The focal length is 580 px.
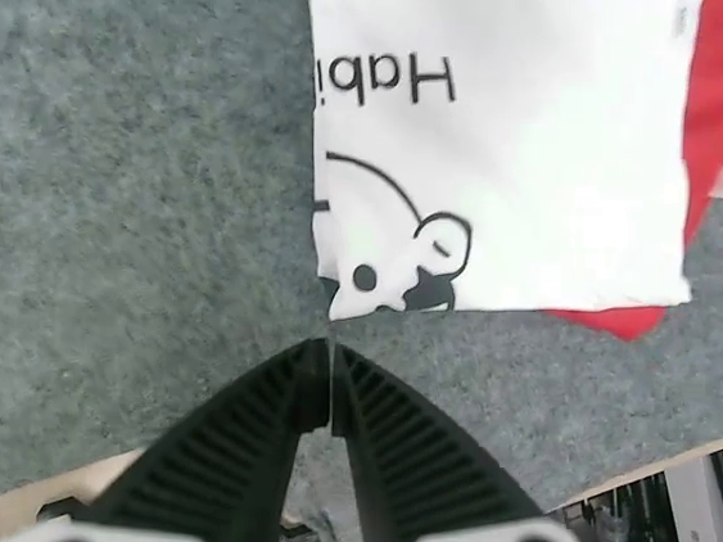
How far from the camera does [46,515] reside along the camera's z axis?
0.255 meters

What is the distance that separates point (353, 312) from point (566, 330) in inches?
4.28

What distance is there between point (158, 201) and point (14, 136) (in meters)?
0.060

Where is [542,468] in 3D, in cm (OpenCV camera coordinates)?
(8.9, 9.7, 29.2)

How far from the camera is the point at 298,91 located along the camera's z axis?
0.244 meters

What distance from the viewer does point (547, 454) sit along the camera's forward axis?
0.292m

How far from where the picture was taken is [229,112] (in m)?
0.240

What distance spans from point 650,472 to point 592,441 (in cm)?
3.7

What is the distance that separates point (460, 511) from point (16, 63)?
0.770ft

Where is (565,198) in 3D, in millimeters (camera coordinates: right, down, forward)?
(84, -30, 240)

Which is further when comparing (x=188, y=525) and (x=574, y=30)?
(x=574, y=30)

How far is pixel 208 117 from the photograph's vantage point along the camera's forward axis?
0.240 meters

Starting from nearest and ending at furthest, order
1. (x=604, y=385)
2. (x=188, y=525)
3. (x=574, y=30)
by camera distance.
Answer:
(x=188, y=525), (x=574, y=30), (x=604, y=385)

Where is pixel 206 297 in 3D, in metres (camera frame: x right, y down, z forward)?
(-0.068, 0.011, 0.252)

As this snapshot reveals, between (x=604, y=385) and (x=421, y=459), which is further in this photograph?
(x=604, y=385)

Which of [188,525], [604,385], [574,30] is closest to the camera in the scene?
[188,525]

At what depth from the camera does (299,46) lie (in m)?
0.241

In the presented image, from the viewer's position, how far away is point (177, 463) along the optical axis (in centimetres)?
9.2

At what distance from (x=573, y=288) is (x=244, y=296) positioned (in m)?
0.141

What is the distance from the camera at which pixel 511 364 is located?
0.280 meters

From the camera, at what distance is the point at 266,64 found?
24.0 cm

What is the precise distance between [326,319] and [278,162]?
2.85 inches

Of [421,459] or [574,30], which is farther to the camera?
[574,30]
